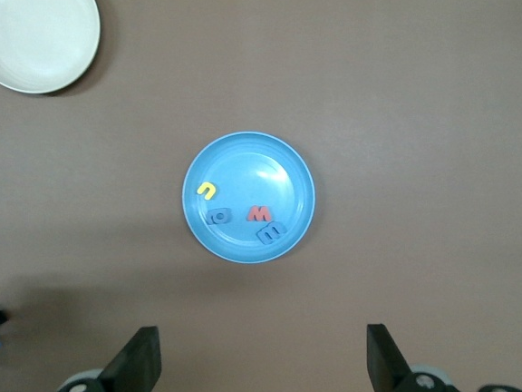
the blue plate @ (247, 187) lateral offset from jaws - 1.8 in left.
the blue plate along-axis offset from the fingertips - 15.3 in.
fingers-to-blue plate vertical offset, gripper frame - 1.5 in up.
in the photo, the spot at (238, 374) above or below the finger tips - Below.
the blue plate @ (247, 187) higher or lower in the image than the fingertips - Higher.
